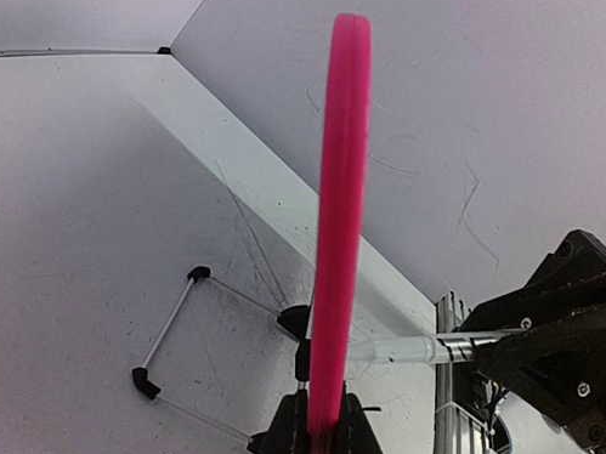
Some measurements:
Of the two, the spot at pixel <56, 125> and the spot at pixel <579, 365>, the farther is the spot at pixel <56, 125>.
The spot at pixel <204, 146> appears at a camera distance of 58 cm.
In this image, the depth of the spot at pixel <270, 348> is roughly 39 cm.
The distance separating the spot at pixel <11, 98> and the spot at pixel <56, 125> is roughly 6 cm.
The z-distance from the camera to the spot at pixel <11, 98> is 36 cm.
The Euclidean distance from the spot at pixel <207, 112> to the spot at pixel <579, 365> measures 65 cm.
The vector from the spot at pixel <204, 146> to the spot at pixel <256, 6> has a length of 32 cm.
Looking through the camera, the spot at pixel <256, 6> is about 69 cm away.
